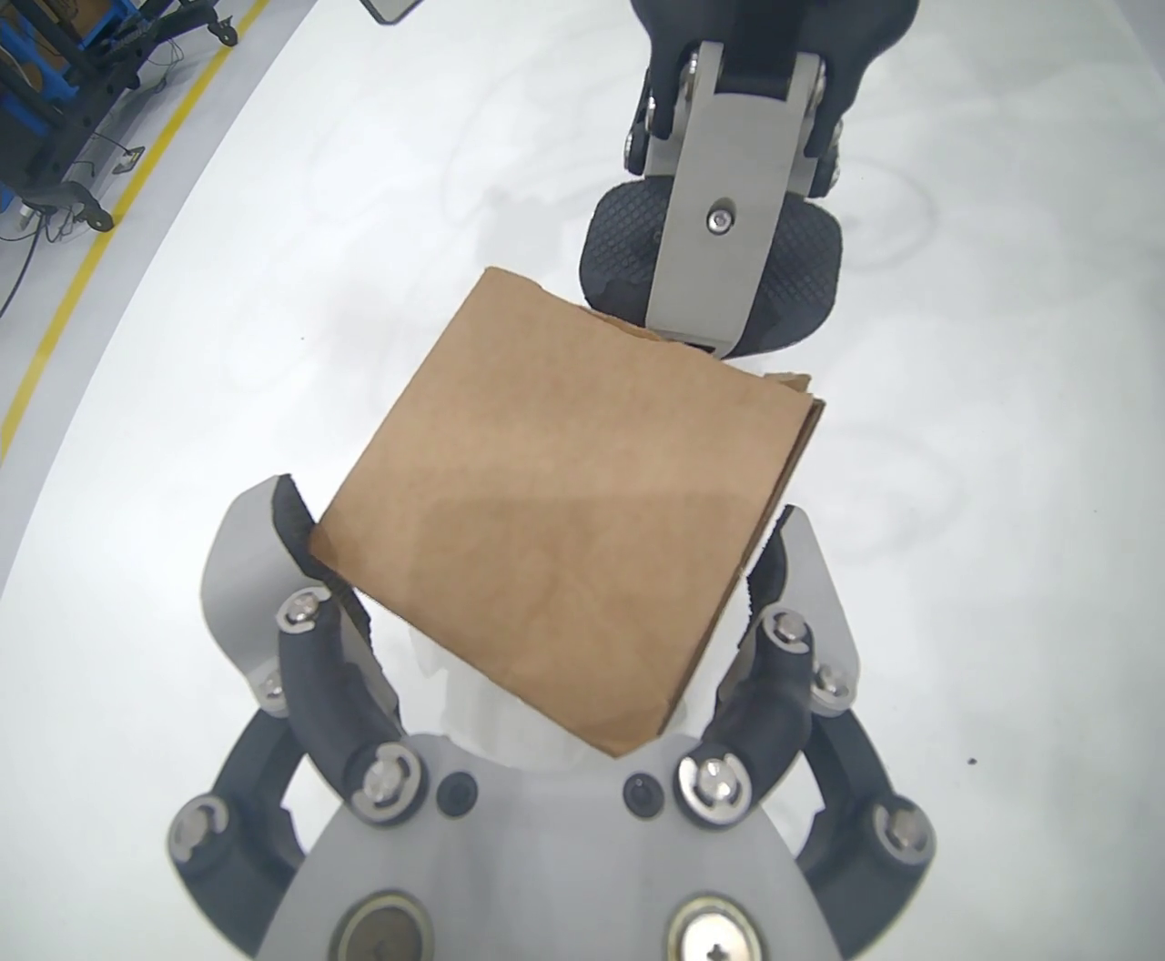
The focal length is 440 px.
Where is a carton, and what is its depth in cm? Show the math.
Pixel: (565, 537)
Edges: (395, 404), (737, 581)
Span in the image = √((737 - 395)² + (581 - 404)²) = 385 px
Physical span ≈ 7.8 cm
Distance from the camera = focal length · physical span / span in the image = 440 · 7.8 / 385 = 8.9 cm
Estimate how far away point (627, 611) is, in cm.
7.8
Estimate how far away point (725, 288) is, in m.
0.081
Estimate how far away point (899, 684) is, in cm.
13.7
